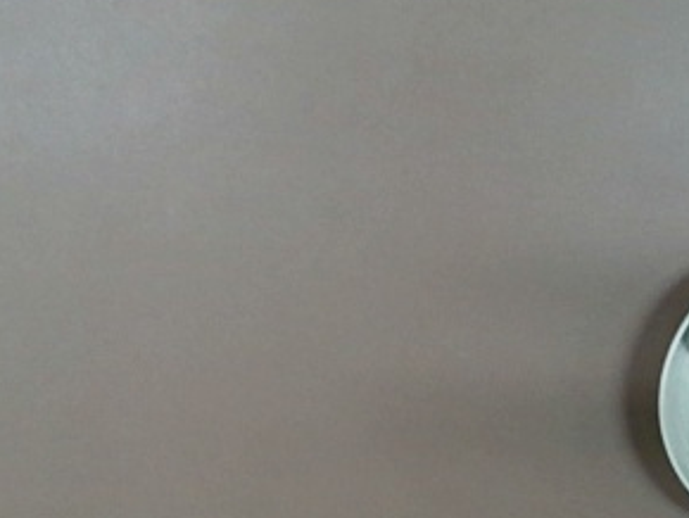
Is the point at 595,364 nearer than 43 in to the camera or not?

yep

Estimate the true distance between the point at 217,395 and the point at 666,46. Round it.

37 cm

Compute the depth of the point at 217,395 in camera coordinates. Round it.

62 cm

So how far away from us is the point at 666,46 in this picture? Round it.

60 cm

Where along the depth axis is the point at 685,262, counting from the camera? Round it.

61 cm

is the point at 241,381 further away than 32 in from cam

nope

